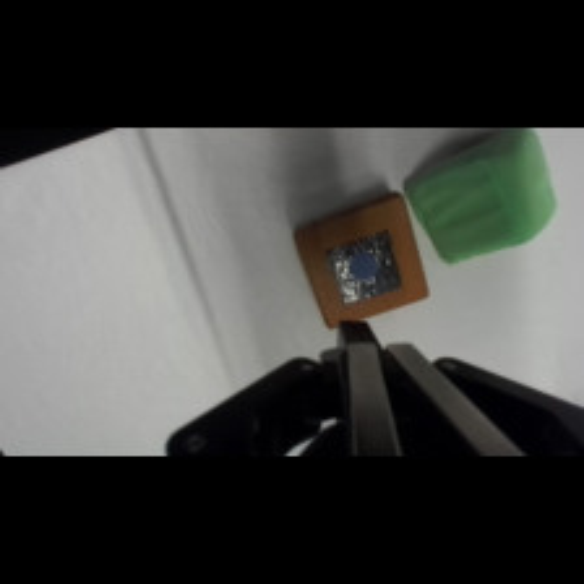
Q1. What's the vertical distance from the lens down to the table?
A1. about 28.7 cm

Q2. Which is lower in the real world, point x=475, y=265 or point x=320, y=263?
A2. point x=475, y=265

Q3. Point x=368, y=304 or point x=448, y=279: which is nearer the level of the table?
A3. point x=448, y=279

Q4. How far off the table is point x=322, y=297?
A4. about 3.7 cm

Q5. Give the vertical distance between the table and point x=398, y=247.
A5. about 3.6 cm

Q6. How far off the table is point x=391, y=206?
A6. about 3.7 cm

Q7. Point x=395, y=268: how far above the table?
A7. about 3.7 cm

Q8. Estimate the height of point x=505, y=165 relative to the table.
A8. about 4.6 cm

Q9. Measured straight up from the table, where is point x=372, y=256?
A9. about 3.7 cm

